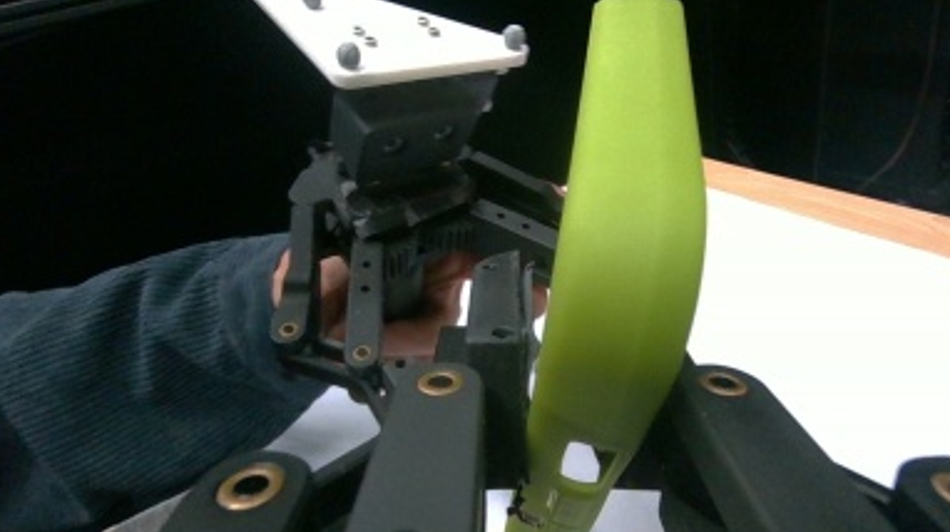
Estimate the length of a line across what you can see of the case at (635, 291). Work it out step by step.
Physical size ≈ 1.6 cm
Endpoints: (552, 277), (694, 301)
Apparent size = √((694 − 552)² + (301 − 277)²) = 144 px
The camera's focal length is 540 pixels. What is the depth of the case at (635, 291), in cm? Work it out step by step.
Depth = focal length × physical size ÷ apparent size = 540 × 1.6 ÷ 144 = 6.0 cm
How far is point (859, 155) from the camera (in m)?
1.483
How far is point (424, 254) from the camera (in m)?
0.204
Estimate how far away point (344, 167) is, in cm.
19.7
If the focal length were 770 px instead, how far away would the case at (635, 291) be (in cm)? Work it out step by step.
Depth = focal length × physical size ÷ apparent size = 770 × 1.6 ÷ 144 = 8.6 cm
